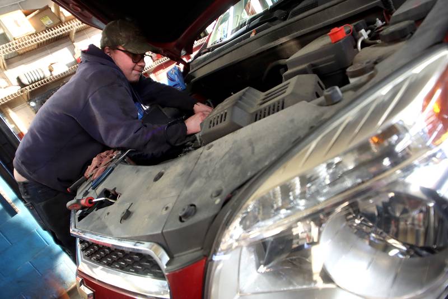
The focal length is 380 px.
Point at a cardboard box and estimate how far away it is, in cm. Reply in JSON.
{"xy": [43, 19], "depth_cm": 308.7}
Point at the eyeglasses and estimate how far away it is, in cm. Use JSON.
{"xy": [133, 55], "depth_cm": 186.7}
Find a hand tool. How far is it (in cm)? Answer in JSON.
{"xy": [88, 176], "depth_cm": 160.2}
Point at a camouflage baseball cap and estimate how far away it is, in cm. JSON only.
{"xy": [125, 37], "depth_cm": 178.6}
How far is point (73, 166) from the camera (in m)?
1.831
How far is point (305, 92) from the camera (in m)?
1.119
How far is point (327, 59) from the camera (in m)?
1.244
